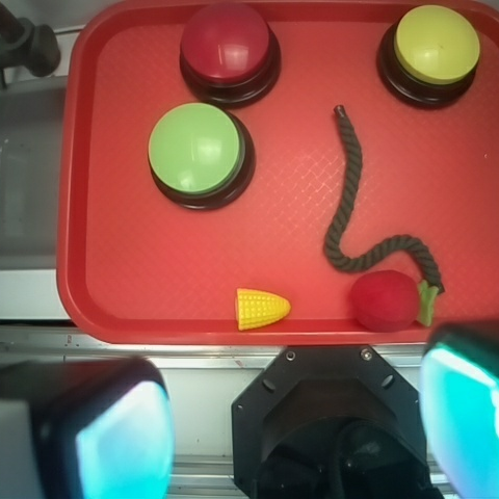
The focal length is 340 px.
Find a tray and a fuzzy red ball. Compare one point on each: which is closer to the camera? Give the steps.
Tray: at (484, 207), depth ≈ 29.1 cm
Fuzzy red ball: at (385, 300), depth ≈ 24.7 cm
Comparison: 24.7 < 29.1
Closer to the camera: fuzzy red ball
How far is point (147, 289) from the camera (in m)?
0.283
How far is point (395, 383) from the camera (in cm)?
26.2
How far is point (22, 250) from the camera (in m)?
0.287
